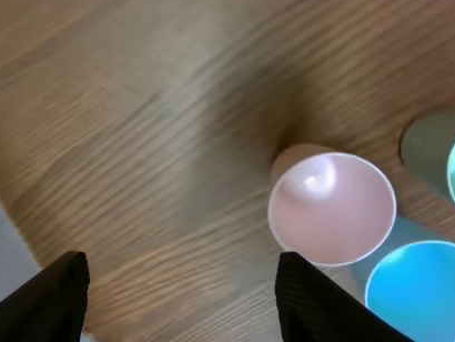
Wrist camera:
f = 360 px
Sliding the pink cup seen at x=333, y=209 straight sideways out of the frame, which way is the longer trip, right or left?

Left

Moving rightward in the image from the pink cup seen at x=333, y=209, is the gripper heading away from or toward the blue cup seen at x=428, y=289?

Toward

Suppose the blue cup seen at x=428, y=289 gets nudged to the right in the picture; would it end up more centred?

No

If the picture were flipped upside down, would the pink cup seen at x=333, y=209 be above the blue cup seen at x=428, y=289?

No

